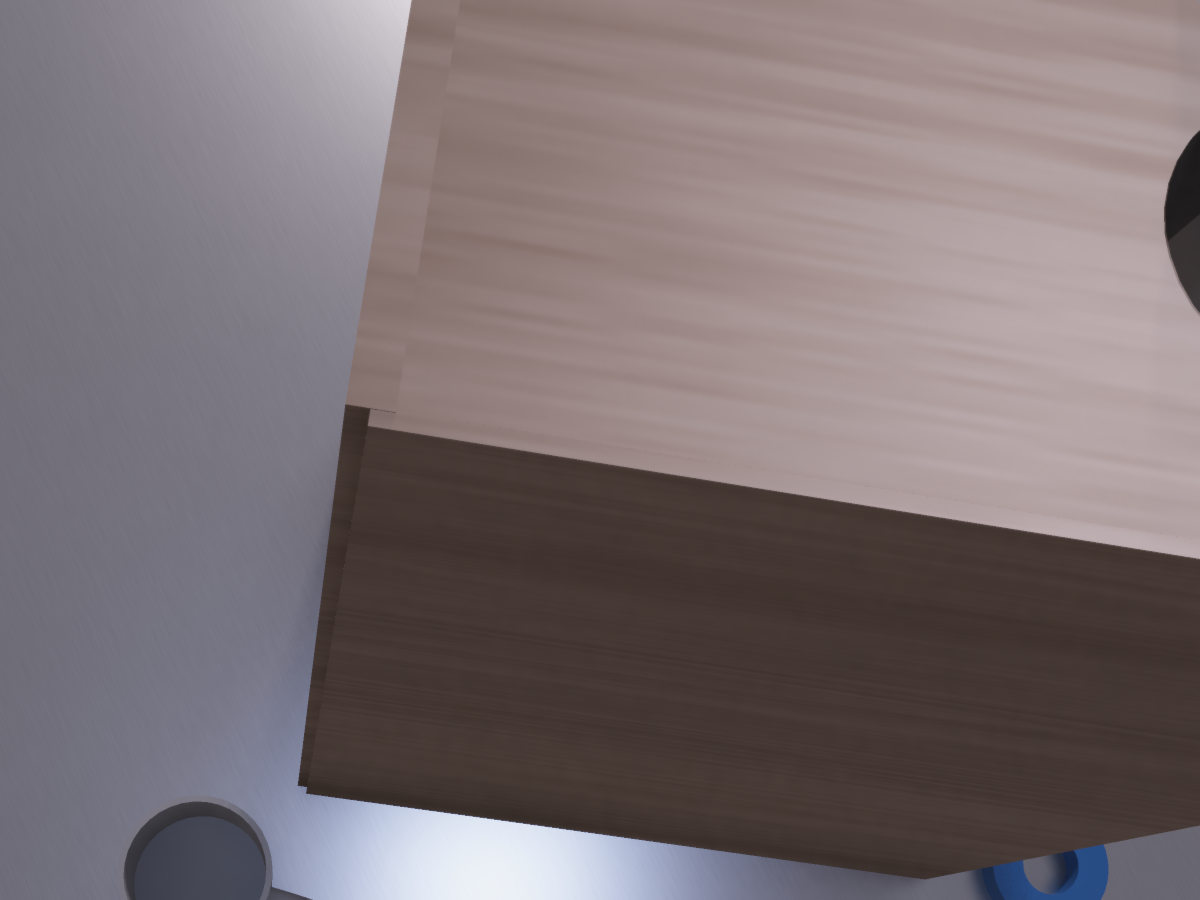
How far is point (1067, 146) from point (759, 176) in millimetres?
69

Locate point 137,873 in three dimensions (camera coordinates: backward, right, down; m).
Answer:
(-1.066, -0.241, 0.221)

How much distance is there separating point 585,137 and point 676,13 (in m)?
0.036

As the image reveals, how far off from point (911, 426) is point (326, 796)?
28.79 inches

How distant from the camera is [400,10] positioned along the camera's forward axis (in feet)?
4.007

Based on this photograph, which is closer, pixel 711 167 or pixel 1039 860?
pixel 711 167

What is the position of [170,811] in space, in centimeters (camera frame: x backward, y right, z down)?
(-101.7, -21.3, 18.0)

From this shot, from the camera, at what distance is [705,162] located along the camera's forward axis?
0.429m

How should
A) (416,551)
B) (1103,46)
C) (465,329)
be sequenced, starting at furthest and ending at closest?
(416,551), (1103,46), (465,329)

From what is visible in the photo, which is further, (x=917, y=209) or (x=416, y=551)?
(x=416, y=551)

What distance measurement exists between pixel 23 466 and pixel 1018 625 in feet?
2.437

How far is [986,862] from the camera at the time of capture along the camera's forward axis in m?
1.014

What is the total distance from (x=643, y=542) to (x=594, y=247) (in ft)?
0.260

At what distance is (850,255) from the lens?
1.405ft

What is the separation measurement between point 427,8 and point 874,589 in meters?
0.170

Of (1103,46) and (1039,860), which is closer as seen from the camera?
(1103,46)

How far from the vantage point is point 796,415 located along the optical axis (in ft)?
1.369

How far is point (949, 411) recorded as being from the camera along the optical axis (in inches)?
16.64

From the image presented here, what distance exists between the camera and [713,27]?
0.437 meters

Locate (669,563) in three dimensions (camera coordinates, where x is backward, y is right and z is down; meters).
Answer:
(-0.484, 0.016, 0.027)

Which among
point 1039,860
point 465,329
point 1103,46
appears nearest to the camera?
point 465,329

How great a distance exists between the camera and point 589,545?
476mm

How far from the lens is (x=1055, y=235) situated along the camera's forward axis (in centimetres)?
43.7
